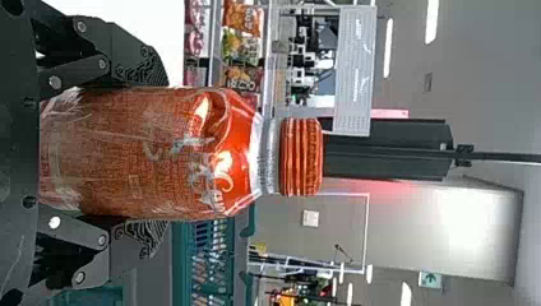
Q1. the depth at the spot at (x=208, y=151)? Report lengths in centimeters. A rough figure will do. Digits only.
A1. 12

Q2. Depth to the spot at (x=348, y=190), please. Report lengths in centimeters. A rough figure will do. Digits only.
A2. 225

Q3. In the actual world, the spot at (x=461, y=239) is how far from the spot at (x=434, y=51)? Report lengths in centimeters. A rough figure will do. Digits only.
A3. 285

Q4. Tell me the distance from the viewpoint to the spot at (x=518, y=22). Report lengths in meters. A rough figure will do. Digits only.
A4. 2.39

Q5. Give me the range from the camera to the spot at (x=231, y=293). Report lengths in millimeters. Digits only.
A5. 563

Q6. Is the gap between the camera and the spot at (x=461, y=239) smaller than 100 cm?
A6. no

